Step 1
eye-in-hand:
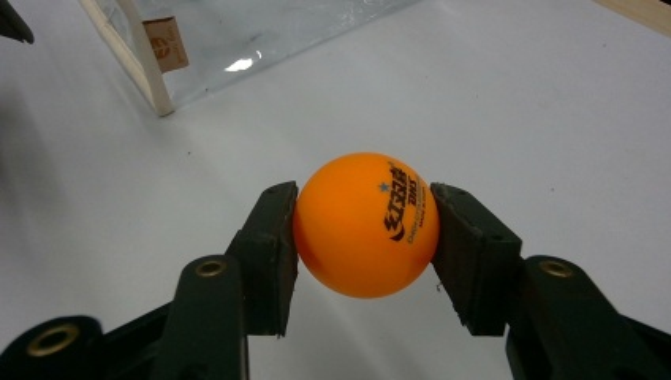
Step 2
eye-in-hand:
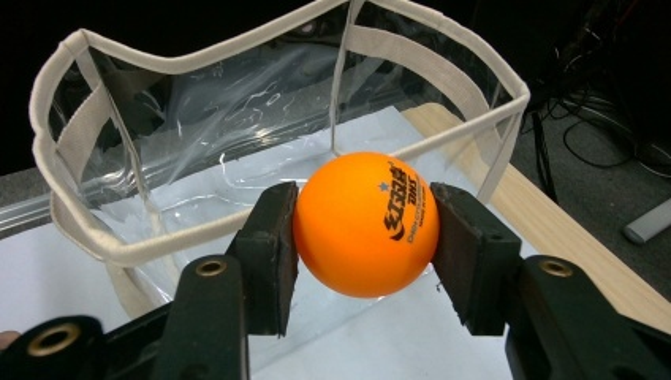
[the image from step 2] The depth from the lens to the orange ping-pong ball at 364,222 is 6.9 cm.
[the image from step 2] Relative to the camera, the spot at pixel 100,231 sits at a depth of 12.4 cm.
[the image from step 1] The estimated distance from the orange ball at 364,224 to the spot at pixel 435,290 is 11.6 cm.
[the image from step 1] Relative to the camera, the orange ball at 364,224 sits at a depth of 6.6 cm.
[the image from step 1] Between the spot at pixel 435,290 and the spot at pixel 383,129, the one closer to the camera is the spot at pixel 435,290.
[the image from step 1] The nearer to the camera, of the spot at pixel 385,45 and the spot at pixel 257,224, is the spot at pixel 257,224.
